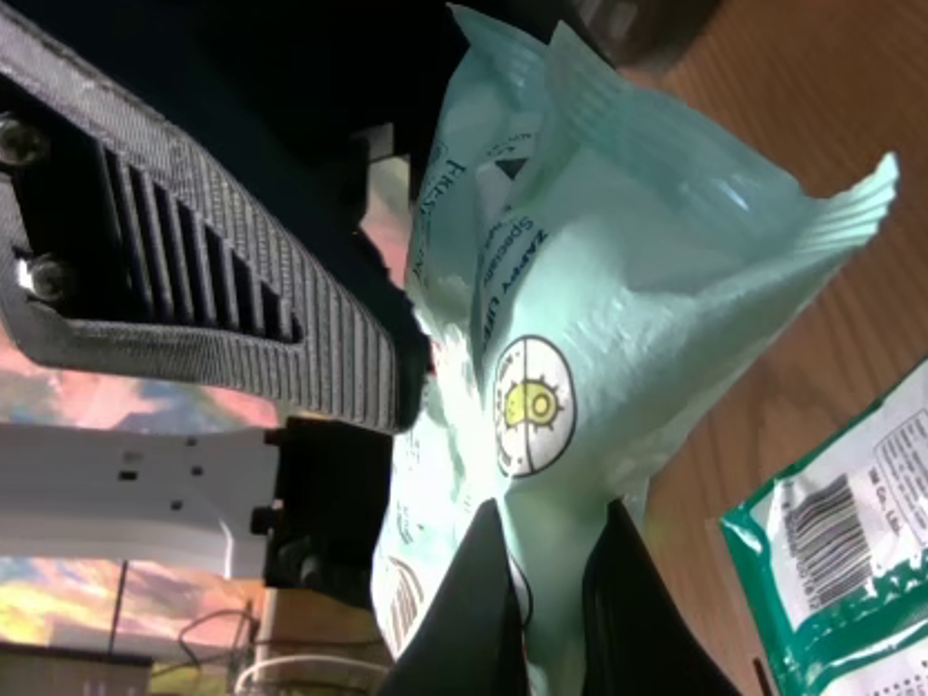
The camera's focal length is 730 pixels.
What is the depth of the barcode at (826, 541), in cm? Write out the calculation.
Physical size ≈ 3.5 cm
Edges: (812, 494), (843, 594)
Size in pixels = sqrt((843 - 812)^2 + (594 - 494)^2) = 105 px
Depth = focal length * physical size / size in pixels = 730 * 3.5 / 105 = 24.3 cm
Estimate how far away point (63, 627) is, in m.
1.501
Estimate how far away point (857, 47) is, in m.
0.298
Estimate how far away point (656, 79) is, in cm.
45.8
